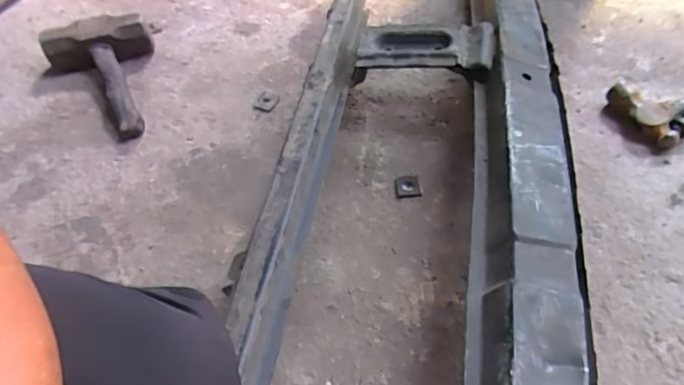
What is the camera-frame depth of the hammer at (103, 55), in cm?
78.8
